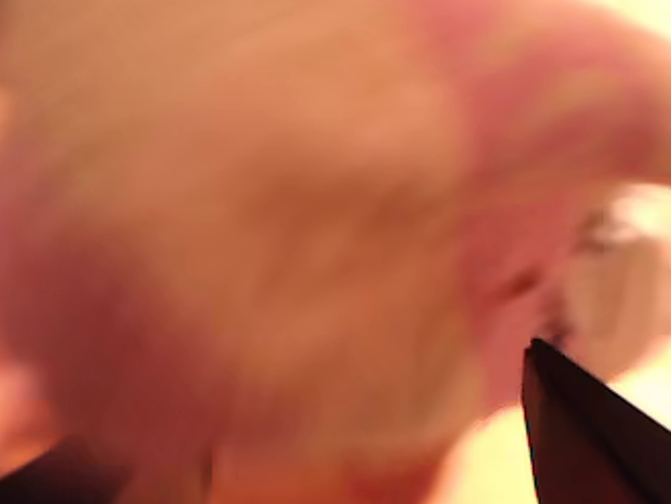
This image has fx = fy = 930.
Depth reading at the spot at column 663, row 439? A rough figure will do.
10 cm
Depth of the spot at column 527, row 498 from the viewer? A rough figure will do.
28 cm
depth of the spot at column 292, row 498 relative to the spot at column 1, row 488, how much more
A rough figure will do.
20 cm
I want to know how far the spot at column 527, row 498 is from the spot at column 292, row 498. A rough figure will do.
7 cm
